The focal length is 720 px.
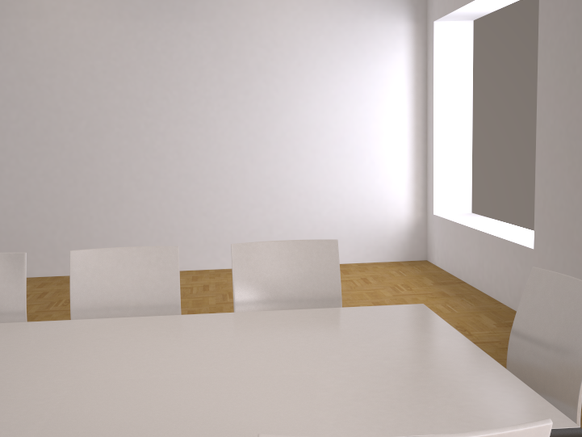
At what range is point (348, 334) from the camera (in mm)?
2418

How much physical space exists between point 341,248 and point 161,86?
2.53 m

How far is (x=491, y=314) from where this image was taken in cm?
547

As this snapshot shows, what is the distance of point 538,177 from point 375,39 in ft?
9.65

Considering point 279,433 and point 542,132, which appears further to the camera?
point 542,132

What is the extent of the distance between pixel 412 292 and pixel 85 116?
3.70 meters

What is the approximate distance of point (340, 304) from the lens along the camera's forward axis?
123 inches

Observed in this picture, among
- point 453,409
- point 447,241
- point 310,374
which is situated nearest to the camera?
point 453,409

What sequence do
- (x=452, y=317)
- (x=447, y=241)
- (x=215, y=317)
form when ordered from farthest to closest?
(x=447, y=241), (x=452, y=317), (x=215, y=317)

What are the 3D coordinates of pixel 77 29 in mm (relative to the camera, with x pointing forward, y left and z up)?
(7128, 2151, 1900)

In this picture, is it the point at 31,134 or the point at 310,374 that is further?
the point at 31,134

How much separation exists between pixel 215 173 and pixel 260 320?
495cm

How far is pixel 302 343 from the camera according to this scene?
7.59 feet

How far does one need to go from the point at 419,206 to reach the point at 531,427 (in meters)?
6.67

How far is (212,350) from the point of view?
2.26m

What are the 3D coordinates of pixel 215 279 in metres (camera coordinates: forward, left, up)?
(7.04, 0.74, -0.60)

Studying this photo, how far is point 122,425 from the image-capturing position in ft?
5.49

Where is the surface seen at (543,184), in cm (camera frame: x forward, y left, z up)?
(504, -173, 23)

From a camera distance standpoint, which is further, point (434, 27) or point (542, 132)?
point (434, 27)

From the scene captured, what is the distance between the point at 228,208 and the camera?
750cm

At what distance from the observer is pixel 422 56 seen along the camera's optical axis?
24.8ft

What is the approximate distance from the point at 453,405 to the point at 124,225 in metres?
6.03

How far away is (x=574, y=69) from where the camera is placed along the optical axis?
15.0 feet
